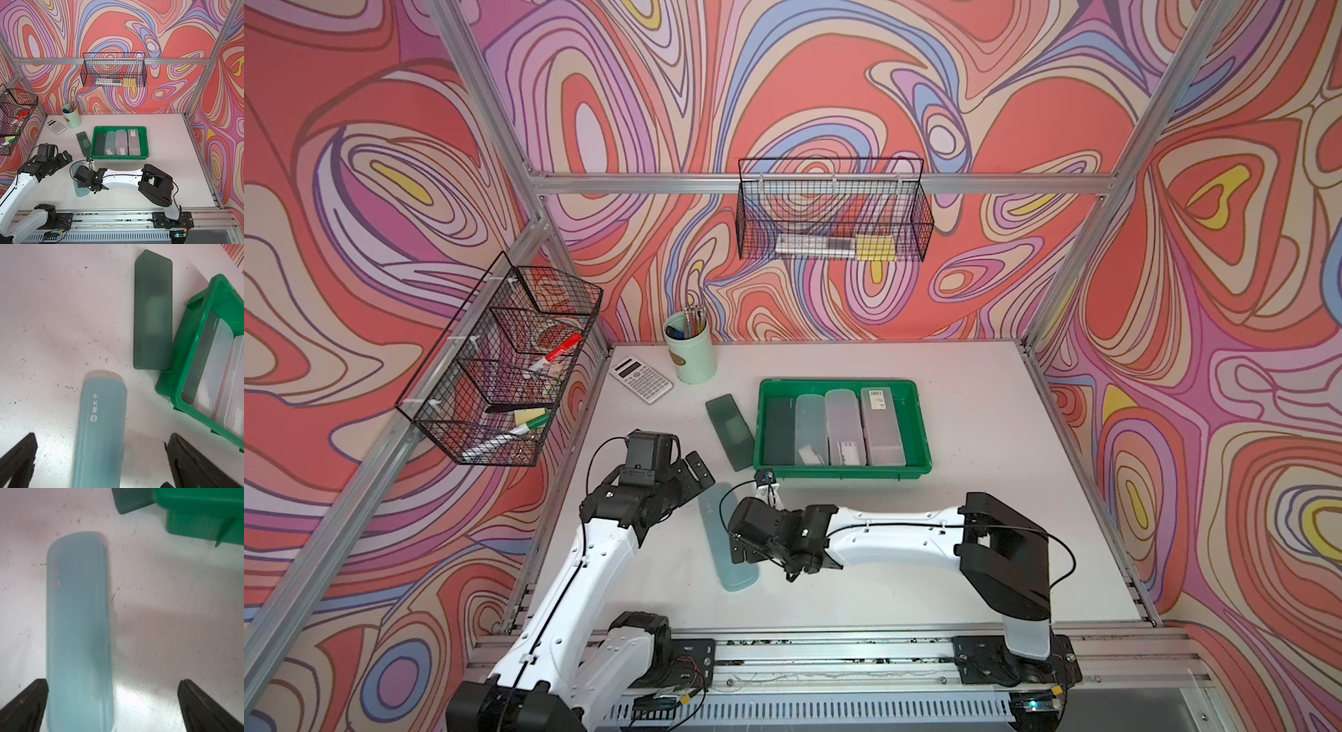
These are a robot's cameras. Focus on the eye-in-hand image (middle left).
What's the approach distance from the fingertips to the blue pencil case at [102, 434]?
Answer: In the pointing direction, the distance still to close between the jaws and the blue pencil case at [102, 434] is 7.7 cm.
